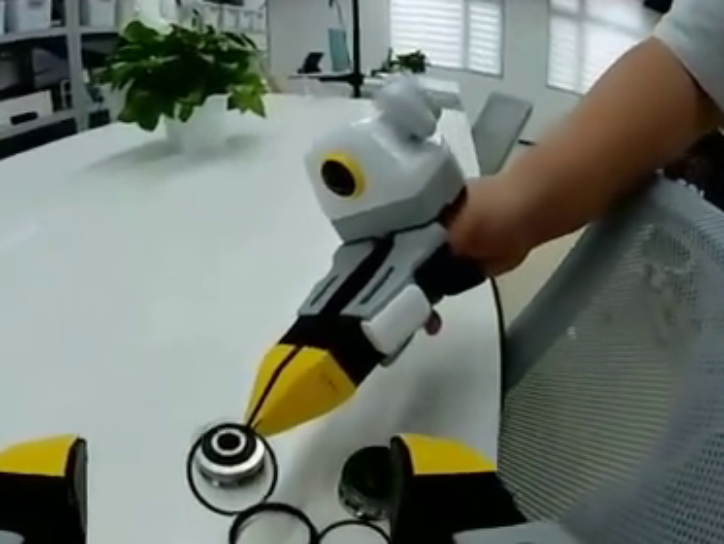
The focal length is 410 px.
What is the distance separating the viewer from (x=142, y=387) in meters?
0.255

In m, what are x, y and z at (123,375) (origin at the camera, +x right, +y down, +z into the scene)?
(-0.172, 0.080, 0.261)

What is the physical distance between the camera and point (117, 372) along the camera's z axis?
0.860 ft

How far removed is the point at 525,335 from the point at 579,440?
132mm

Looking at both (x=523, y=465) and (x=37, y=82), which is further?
(x=37, y=82)

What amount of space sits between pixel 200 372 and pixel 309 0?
5455mm

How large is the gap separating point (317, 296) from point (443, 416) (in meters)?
0.129

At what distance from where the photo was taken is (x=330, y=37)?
6.279 feet

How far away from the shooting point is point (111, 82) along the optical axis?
2.125 ft

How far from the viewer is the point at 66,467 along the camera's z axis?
0.237ft

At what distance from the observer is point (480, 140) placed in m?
1.291

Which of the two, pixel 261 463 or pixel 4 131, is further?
pixel 4 131

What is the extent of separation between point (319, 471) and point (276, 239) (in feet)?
1.016

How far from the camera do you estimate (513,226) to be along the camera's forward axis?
248 millimetres

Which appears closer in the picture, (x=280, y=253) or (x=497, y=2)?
(x=280, y=253)

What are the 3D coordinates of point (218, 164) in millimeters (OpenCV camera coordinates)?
(-273, -211, 744)

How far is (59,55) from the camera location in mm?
1931

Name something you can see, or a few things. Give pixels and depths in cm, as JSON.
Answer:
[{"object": "small silver metal wheel", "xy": [231, 451], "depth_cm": 20.5}]
